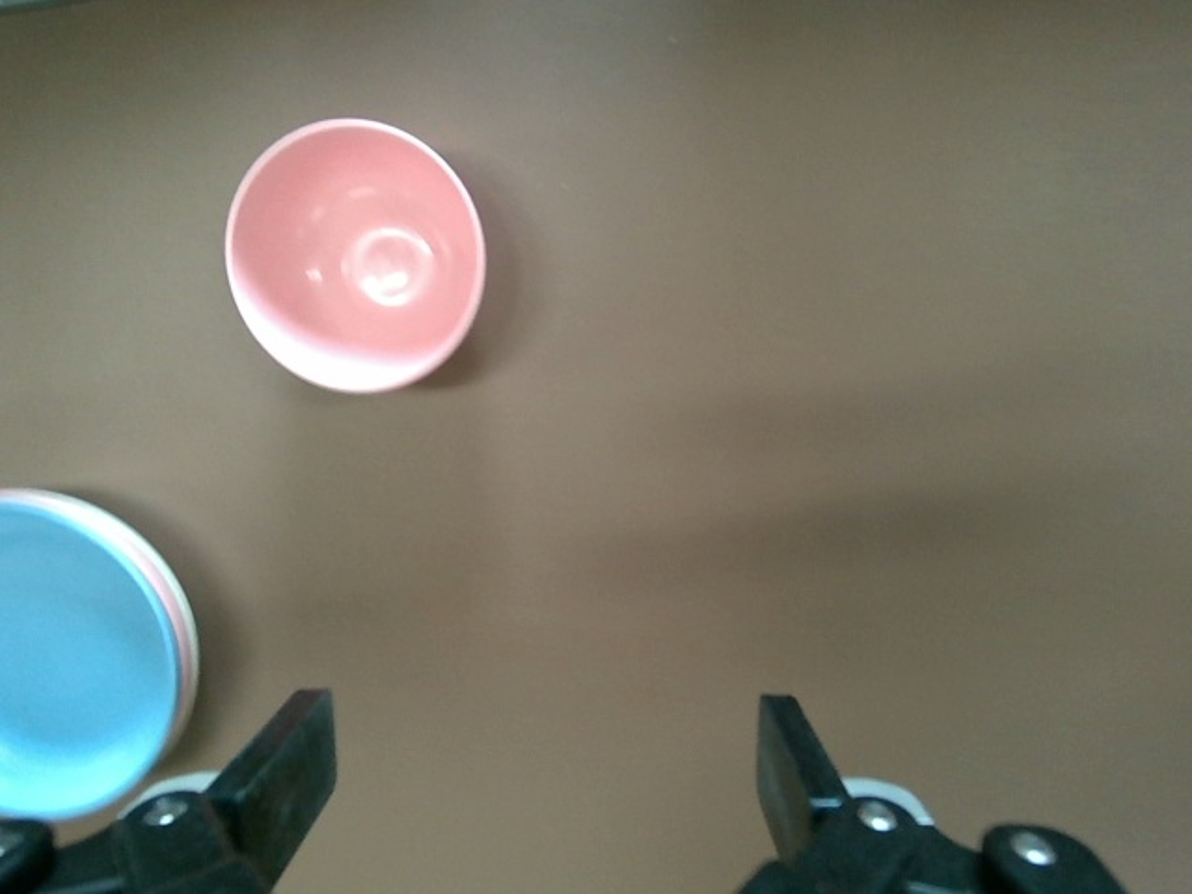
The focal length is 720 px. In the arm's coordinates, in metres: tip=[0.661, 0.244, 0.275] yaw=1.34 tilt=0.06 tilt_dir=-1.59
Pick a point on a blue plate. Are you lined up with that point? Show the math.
Blue plate: pixel (66, 652)
Going straight down, the gripper lands at: (605, 490)
Error right in the picture ≈ -0.345 m
Error up in the picture ≈ -0.101 m
Picture right, in the arm's axes = (cos(yaw), sin(yaw)) = (cos(1.34), sin(1.34)) = (0.229, 0.973)
Picture up, in the arm's axes = (-sin(yaw), cos(yaw)) = (-0.973, 0.229)
Move = error right * picture right + error up * picture up = -0.345 * (0.229, 0.973) + (-0.101) * (-0.973, 0.229) = (0.019, -0.359) m
Goal = tip + move = (0.661, 0.244) + (0.019, -0.359) = (0.680, -0.115) m
Length of the move = sqrt(0.019^2 + (-0.359)^2) = 0.360 m
Lined up (within 0.02 m)? 0.360 >= 0.02, so no
